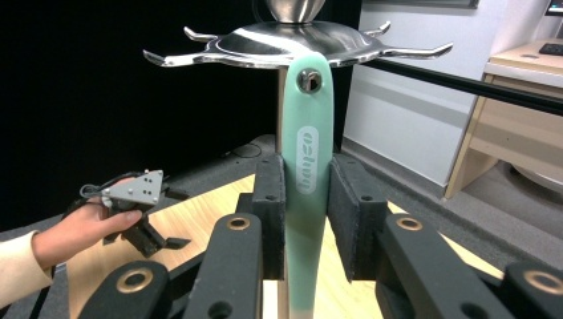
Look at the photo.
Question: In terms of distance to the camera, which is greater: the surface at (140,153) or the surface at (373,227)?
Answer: the surface at (140,153)

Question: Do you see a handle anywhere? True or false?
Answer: true

